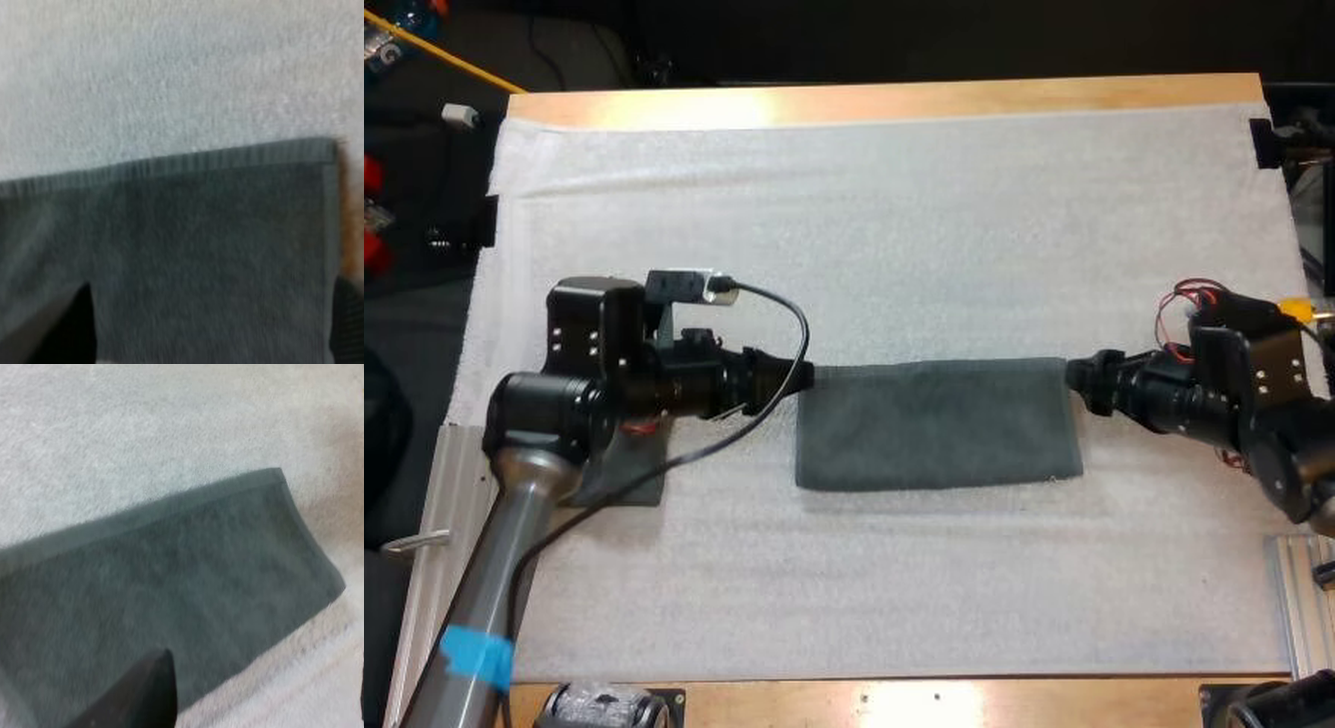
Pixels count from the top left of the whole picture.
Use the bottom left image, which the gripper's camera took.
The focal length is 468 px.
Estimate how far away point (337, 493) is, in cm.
50.5
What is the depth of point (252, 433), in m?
0.439
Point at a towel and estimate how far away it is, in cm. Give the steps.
Position in the image: (165, 588)
Endpoints: (131, 510), (192, 703)
Size in pixels = sqrt((192 - 131)^2 + (703 - 510)^2) = 202 px
True size ≈ 14.2 cm
Depth = focal length * true size / size in pixels = 468 * 14.2 / 202 = 32.9 cm
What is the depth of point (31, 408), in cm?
30.4
